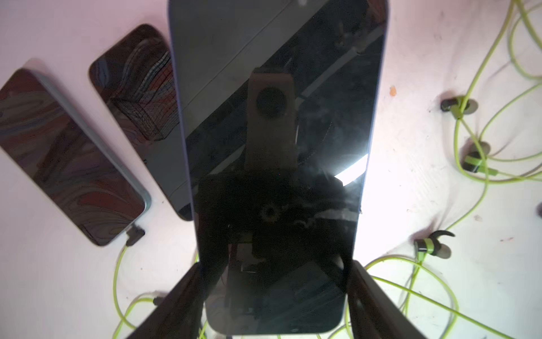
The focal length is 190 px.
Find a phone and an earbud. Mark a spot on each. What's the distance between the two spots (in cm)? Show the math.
Phone: pixel (288, 256), depth ≈ 8.6 cm
Earbud: pixel (428, 245), depth ≈ 17.0 cm
Offset across the image ≈ 13.6 cm
Depth offset = 17.0 - 8.6 = 8.4 cm
Distance = √(offset across the image² + depth offset²) = √(13.6² + 8.4²) = 16.0 cm
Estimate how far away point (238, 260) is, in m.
0.086
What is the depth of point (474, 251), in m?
0.179
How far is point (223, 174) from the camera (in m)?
0.077
